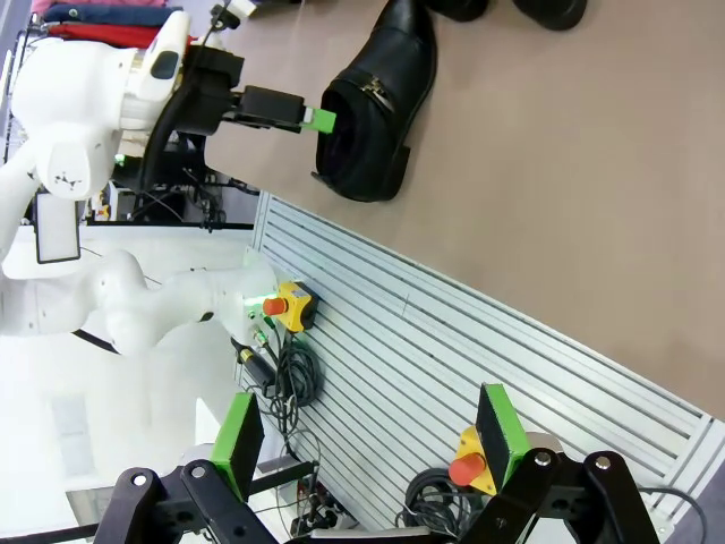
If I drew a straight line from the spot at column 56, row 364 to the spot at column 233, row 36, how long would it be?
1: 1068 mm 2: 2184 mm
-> 1
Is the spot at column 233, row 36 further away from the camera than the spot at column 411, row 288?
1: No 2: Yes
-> 2
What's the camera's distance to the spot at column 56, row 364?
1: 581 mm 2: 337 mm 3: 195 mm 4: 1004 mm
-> 4
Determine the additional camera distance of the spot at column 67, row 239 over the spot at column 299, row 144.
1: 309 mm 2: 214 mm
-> 2
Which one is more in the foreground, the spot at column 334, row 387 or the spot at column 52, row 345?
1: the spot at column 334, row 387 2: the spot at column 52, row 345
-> 1
